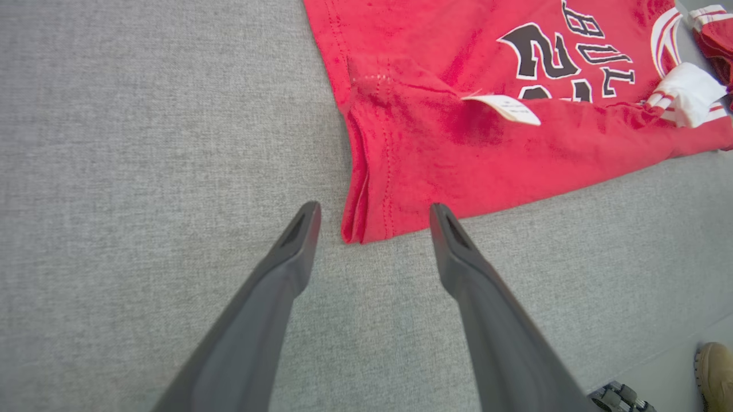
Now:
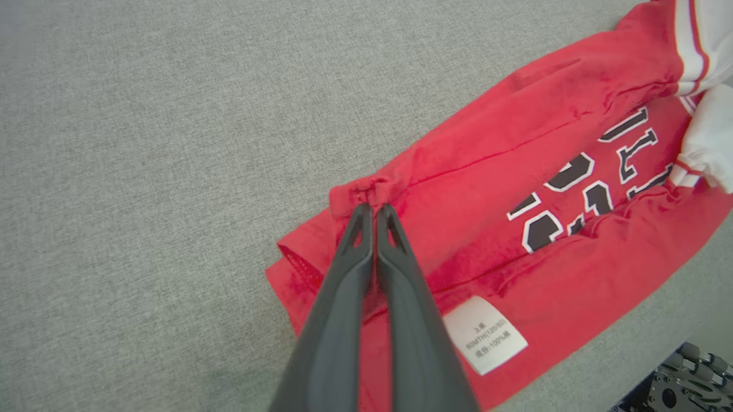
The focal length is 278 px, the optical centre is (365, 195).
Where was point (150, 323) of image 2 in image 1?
[180, 161]
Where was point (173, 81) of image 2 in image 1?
out of view
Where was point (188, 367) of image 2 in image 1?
[207, 217]
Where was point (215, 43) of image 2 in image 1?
out of view
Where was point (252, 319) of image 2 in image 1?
[286, 192]
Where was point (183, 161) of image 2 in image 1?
[256, 26]
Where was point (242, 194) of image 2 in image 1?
[306, 75]
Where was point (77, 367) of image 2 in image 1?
[82, 180]
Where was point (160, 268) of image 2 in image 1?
[206, 112]
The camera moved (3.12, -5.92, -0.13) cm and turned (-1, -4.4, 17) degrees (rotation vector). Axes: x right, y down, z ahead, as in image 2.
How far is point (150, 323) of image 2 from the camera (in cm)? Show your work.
Match in image 1: (180, 161)
Lens distortion: small
Corrected for the turn = (180, 161) rotated by (1, 4.4, -17) degrees = (207, 208)
Shift in y = 208 − 323 = -115 px
Pixels from centre = 208 − 195 = 13 px
Depth = (focal length × move down − pixels from centre × move ahead) ÷ shift = (278 × (-5.92) − 13 × (-0.13)) ÷ (-115) = (-1645.76 − (-1.69)) ÷ (-115) = -1644.07 ÷ (-115) = 14.3 cm
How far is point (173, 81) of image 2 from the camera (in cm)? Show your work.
Match in image 1: out of view, so can't triangulate
Depth ≈ 17.9 cm
